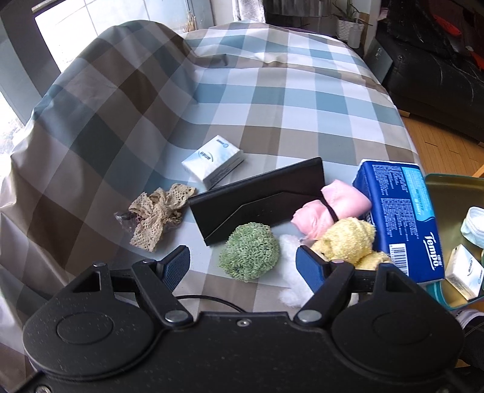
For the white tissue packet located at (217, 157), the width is 7.1 centimetres.
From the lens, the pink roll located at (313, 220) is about 23.6 centimetres away.
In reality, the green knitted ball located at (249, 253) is 5.5 centimetres wide.
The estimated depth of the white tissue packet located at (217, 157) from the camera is 30.9 centimetres.
